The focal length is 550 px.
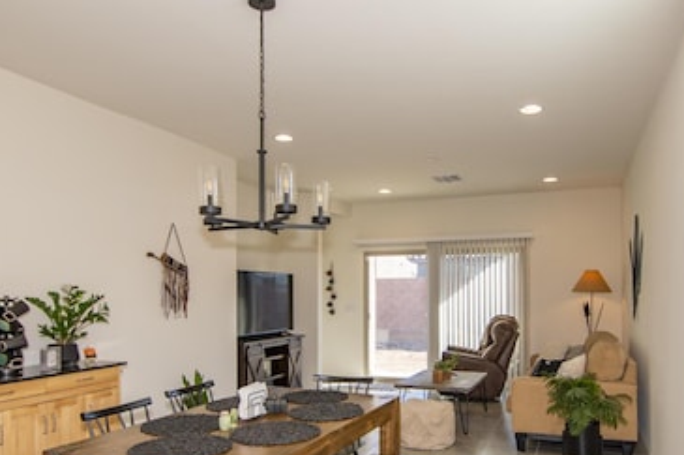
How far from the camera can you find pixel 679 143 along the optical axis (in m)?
3.02

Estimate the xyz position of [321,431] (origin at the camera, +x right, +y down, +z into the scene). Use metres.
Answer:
(-0.08, 0.88, 2.27)

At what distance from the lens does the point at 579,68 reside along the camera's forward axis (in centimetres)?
345

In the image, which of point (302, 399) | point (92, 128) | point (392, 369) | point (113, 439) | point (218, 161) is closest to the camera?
point (113, 439)

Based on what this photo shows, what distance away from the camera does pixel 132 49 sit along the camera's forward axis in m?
3.35

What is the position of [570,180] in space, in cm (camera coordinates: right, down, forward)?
(287, -57, 673)

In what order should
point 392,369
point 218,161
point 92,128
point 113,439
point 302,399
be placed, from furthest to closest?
point 392,369 → point 218,161 → point 92,128 → point 302,399 → point 113,439

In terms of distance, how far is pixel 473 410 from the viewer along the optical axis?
6100mm

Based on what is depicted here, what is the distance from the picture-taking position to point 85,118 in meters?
4.23

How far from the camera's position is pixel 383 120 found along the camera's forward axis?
178 inches

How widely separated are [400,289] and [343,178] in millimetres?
2562

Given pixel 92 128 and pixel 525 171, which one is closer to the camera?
pixel 92 128

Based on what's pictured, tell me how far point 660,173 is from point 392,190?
4015 millimetres

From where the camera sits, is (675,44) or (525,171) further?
(525,171)

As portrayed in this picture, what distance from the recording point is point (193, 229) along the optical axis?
201 inches

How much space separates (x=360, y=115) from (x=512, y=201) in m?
4.00

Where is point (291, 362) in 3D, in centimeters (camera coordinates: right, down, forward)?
(-63, 175, 696)

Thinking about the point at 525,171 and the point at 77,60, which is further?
the point at 525,171

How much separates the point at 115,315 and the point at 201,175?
2.06 metres

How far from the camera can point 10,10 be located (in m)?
2.96

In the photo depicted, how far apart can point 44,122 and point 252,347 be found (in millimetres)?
3134

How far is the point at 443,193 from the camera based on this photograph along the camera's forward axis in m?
7.69

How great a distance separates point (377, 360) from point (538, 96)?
5469mm
